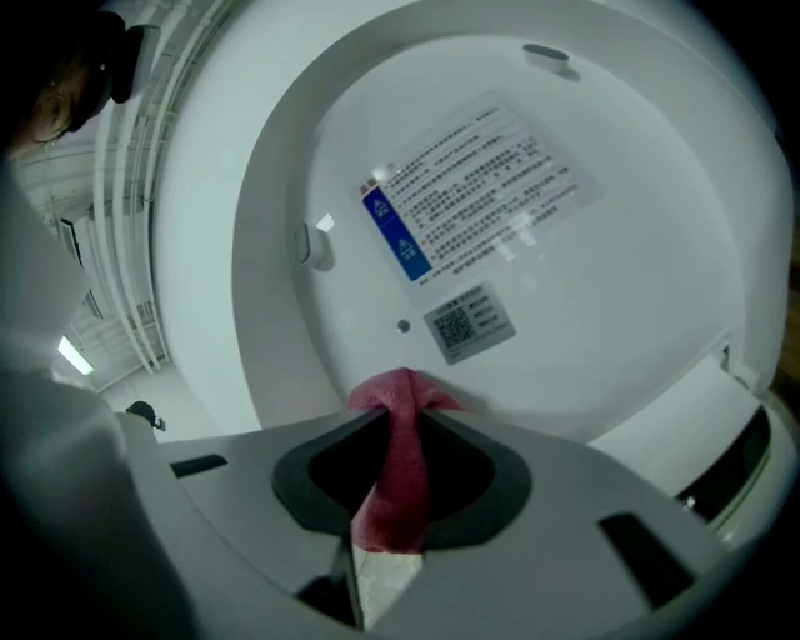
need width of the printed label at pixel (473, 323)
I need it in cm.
Measured across, the printed label at pixel (473, 323) comes to 4.8 centimeters.
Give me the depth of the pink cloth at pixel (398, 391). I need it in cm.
The pink cloth at pixel (398, 391) is at a depth of 10.6 centimeters.
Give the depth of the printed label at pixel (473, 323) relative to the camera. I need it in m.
The estimated depth of the printed label at pixel (473, 323) from the camera is 0.118 meters.
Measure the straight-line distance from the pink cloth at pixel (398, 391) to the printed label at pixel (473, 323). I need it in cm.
As the crow flies, the pink cloth at pixel (398, 391) to the printed label at pixel (473, 323) is 6.4 centimeters.
